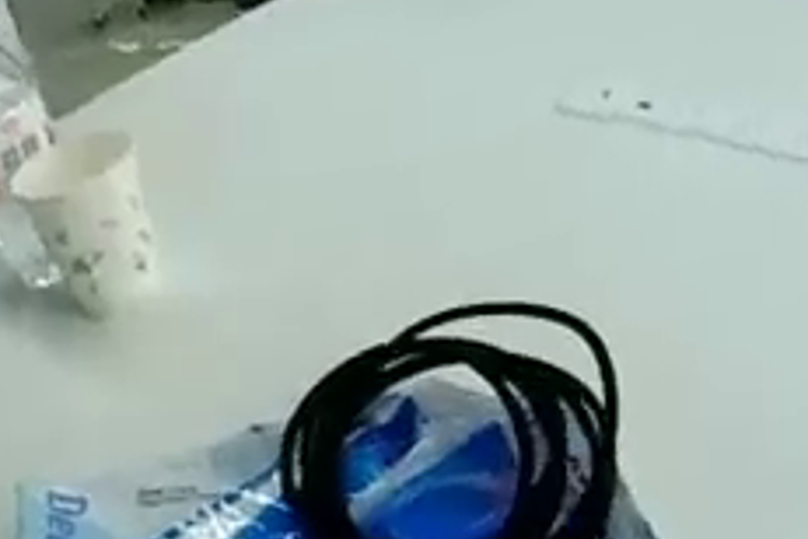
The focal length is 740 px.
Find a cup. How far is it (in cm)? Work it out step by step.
Pixel: (113, 225)
Edge pixels: (47, 250), (140, 194)
Size in the image = sqrt((140 - 47)^2 + (250 - 194)^2) = 109 px
Physical size ≈ 5.5 cm
Depth = focal length * physical size / size in the image = 740 * 5.5 / 109 = 37.3 cm
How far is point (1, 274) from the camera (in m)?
0.46
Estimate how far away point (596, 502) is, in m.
0.20
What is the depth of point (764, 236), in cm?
32.5
